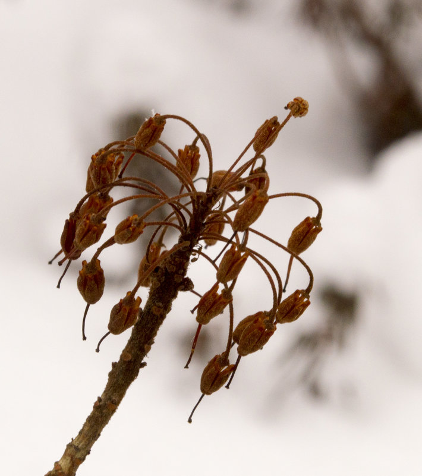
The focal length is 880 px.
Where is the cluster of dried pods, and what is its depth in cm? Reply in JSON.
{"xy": [192, 228], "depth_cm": 13.2}
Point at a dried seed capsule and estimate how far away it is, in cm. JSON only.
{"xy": [124, 314], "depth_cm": 12.5}
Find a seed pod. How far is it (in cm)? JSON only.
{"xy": [91, 281], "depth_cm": 12.5}
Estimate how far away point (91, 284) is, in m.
0.125
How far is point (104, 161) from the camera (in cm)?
12.8
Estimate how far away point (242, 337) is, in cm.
12.8
